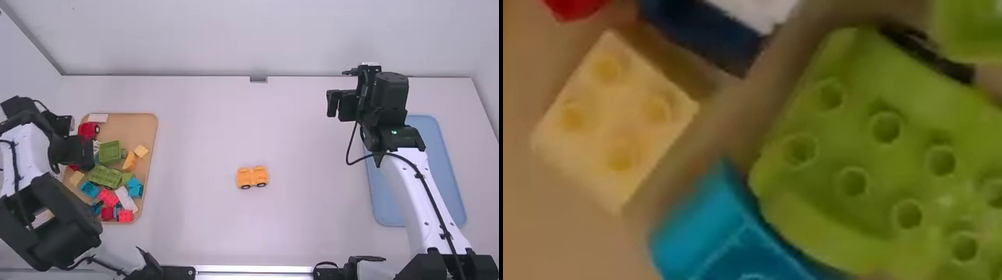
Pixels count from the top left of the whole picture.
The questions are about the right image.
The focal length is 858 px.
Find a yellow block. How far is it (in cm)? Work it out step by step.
Pixel: (619, 121)
Edges: (572, 75), (670, 149)
Size in the image = sqrt((670 - 572)^2 + (149 - 75)^2) = 123 px
Actual size: about 3.1 cm
Distance = focal length * actual size / size in the image = 858 * 3.1 / 123 = 21.6 cm
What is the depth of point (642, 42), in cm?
22.2
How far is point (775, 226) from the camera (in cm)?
21.1
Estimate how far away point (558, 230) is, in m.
0.250
